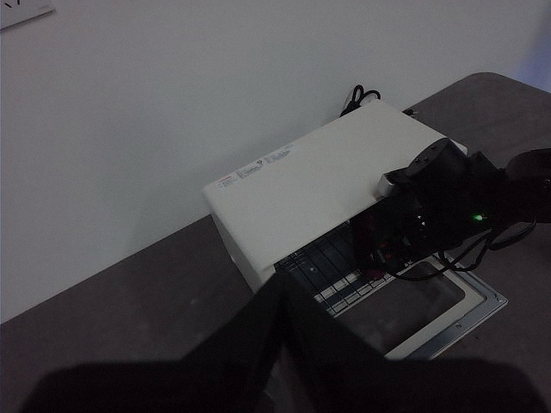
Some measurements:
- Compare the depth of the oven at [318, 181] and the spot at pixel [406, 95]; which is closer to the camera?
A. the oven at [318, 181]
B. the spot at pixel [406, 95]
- A
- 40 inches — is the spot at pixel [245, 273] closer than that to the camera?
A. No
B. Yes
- B
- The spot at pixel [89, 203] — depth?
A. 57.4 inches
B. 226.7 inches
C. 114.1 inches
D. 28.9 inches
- D
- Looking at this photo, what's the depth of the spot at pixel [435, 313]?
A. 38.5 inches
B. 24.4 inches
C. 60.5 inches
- B
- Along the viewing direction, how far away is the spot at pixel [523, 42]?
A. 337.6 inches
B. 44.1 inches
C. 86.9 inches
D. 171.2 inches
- B
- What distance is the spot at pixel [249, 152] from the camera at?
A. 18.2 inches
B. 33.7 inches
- B
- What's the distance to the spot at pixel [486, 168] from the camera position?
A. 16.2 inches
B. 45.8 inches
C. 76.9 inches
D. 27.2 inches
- A
